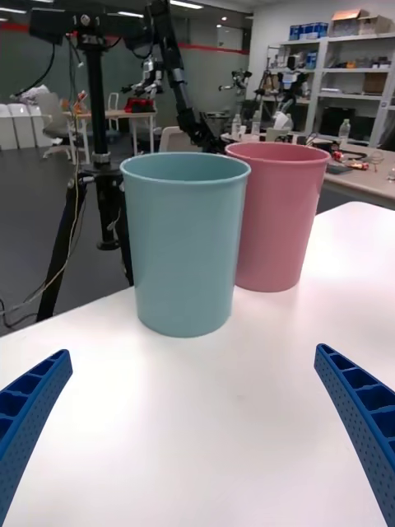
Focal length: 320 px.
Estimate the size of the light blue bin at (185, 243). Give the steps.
Physical size ≈ 26.8 cm
Edges: (185, 152), (185, 338)
Size in pixels = 338 − 152 = 186 px
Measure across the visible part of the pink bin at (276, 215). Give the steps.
Physical size ≈ 26.5 cm
Edges: (277, 142), (277, 291)
Size in pixels = 291 − 142 = 149 px
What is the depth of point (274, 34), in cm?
707.5
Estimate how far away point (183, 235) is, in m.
0.369
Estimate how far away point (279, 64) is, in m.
7.152
